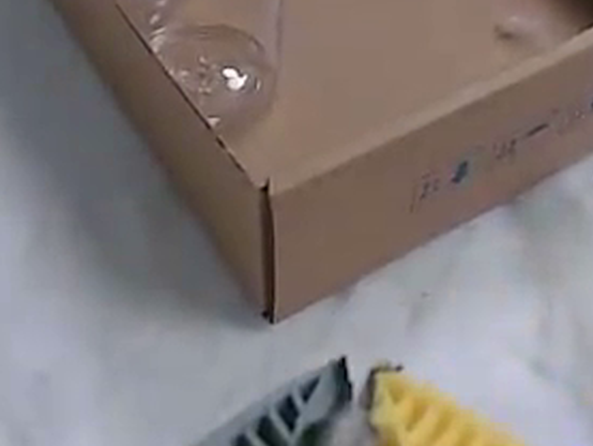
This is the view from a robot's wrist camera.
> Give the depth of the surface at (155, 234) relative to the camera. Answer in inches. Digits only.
9.7
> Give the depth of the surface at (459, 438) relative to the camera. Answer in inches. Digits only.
4.4
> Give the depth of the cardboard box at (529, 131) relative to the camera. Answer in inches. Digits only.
9.0
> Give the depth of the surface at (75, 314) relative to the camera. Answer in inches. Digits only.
9.2
